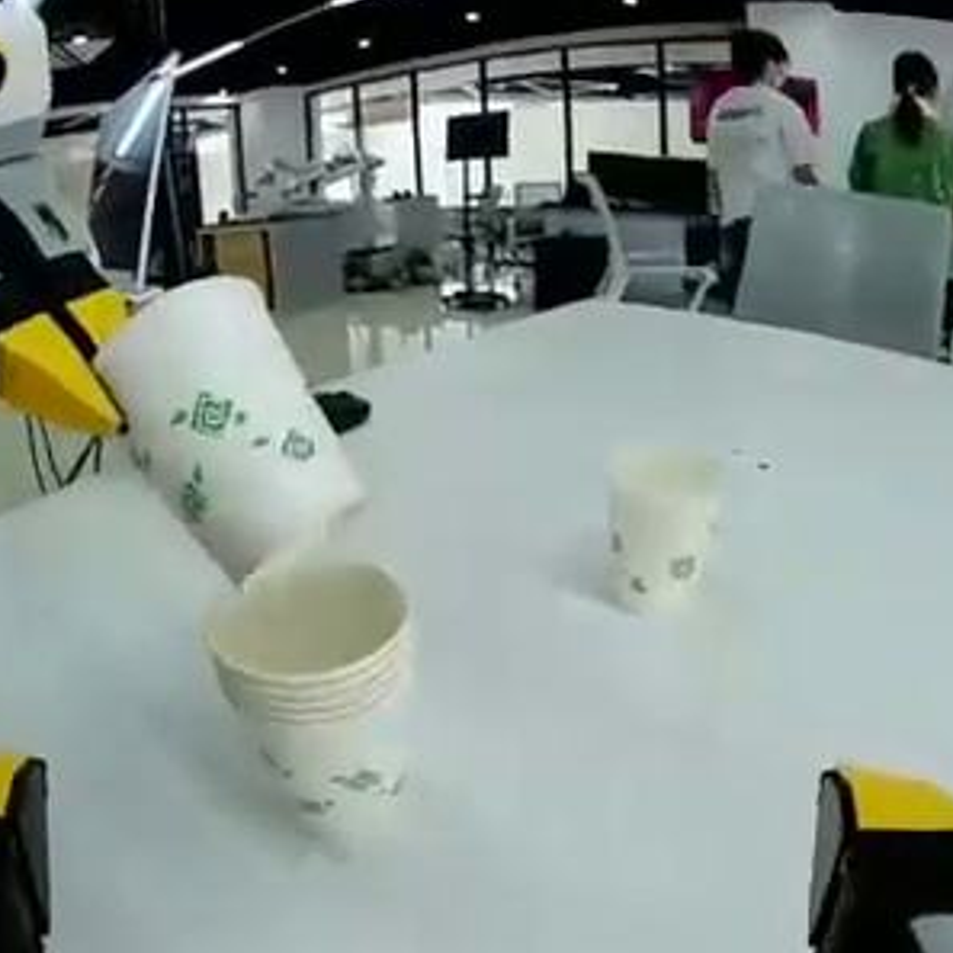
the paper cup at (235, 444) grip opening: 5.8 cm
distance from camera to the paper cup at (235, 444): 19.3 cm
